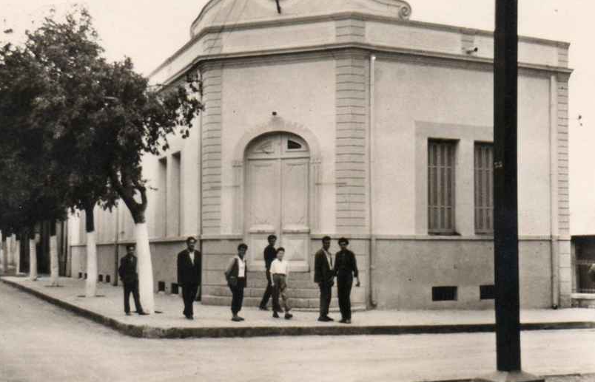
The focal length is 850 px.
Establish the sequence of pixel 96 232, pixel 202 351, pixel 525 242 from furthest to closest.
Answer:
pixel 96 232 > pixel 525 242 > pixel 202 351

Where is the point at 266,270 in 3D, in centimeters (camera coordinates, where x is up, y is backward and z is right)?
(-172, -1844, -68)

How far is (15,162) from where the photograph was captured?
22778 millimetres

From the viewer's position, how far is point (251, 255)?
781 inches

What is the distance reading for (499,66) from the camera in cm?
784

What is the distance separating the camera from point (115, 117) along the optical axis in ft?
56.3

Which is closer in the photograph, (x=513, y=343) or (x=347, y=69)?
(x=513, y=343)

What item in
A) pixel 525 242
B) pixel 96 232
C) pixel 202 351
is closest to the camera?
pixel 202 351

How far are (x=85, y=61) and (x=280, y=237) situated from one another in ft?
19.0

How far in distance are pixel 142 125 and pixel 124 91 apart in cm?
84

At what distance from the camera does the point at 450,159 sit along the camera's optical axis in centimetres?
2040

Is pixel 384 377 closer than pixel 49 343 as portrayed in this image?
Yes

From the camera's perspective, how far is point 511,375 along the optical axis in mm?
7517

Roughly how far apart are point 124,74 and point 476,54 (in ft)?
27.4

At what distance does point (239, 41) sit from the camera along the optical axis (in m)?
19.9

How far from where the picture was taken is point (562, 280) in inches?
833

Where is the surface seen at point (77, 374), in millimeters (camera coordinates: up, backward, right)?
(-2065, -9664, -2476)

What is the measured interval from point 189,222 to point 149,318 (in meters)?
5.56

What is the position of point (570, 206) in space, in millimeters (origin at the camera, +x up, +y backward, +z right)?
(-395, -21640, 6934)

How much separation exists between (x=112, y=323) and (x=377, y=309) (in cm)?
607

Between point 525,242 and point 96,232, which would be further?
point 96,232

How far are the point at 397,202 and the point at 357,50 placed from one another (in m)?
3.55

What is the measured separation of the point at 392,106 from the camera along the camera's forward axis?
19.5 m
